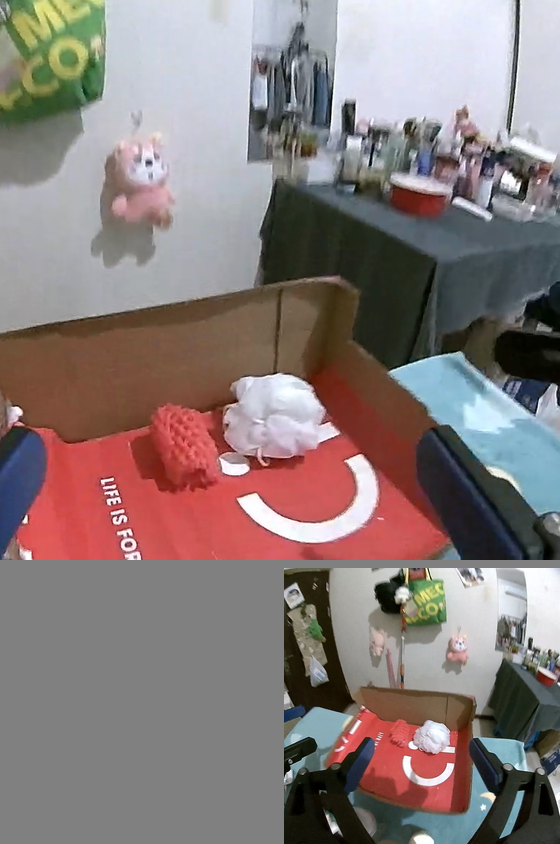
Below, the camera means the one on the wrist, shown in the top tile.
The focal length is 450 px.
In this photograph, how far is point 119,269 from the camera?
1247mm

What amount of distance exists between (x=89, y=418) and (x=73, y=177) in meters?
0.88

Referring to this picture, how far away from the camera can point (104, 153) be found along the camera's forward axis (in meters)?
1.09

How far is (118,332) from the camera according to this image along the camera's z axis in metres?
0.37

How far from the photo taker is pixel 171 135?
1.16 metres

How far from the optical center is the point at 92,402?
38.5cm

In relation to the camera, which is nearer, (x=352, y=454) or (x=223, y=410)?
(x=352, y=454)

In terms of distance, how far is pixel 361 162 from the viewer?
50.32 inches

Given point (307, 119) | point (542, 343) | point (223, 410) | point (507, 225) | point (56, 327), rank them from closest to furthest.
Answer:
point (542, 343)
point (56, 327)
point (223, 410)
point (507, 225)
point (307, 119)

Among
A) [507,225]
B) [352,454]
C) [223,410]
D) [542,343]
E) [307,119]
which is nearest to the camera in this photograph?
[542,343]

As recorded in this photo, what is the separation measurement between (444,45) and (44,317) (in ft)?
5.59

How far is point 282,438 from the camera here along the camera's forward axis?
0.39 m

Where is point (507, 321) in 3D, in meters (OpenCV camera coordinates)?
(0.775, 0.130, 1.382)

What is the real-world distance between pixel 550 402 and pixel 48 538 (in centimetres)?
189.2

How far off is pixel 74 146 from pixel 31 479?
3.732 ft

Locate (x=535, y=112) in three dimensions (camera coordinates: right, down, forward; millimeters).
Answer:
(1146, -742, 1656)

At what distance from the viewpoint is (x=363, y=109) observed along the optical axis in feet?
4.69

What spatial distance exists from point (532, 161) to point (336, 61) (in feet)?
2.73

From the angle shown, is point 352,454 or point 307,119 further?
point 307,119

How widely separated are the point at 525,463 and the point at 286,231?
1016 mm

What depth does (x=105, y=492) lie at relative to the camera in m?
0.34

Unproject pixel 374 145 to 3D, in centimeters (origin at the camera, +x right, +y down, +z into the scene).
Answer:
(27.3, -38.0, 121.2)

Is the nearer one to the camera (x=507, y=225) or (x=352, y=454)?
(x=352, y=454)
